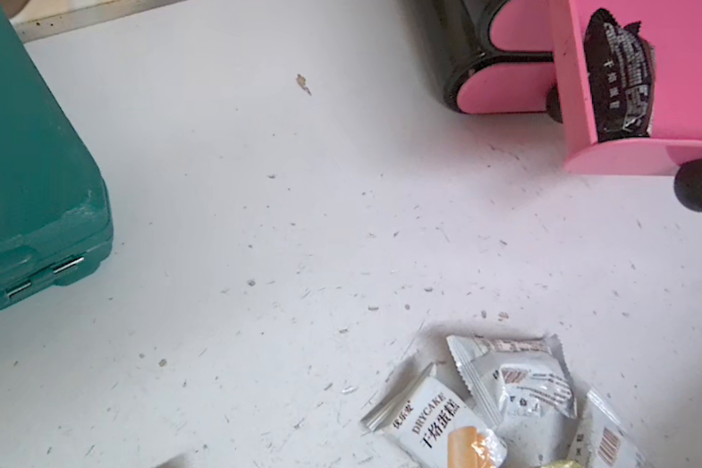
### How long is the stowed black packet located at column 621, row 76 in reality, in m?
roughly 0.064 m

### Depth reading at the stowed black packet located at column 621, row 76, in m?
roughly 0.339 m

